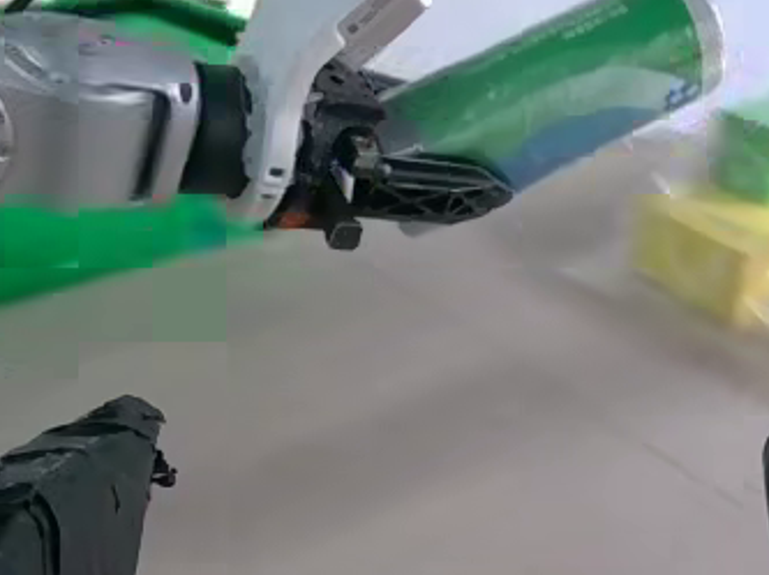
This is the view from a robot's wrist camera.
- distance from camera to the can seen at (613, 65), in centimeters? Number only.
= 37.0
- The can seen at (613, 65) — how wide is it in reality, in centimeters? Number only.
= 5.8
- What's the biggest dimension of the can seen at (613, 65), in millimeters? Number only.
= 132
